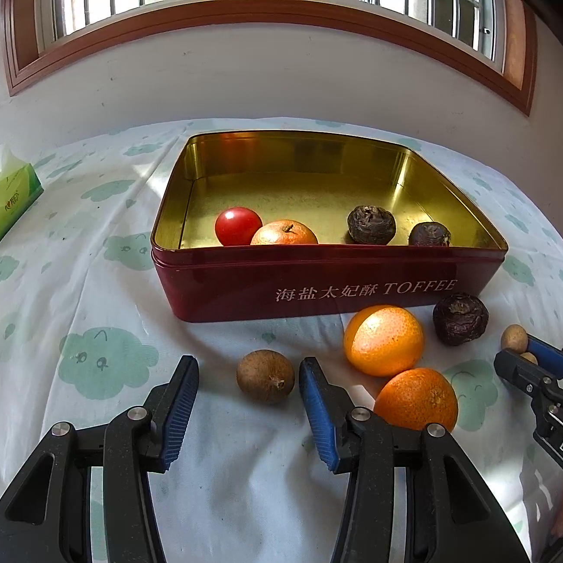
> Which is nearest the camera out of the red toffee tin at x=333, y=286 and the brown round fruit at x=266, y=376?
the brown round fruit
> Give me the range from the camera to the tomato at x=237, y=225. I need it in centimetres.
approximately 16.4 cm
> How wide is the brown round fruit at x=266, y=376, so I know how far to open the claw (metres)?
approximately 0.026 m
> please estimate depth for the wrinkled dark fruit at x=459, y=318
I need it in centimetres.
approximately 11.9 cm
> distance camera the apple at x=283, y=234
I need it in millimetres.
approximately 143 mm
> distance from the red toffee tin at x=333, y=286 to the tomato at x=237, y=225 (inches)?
approximately 2.8 in
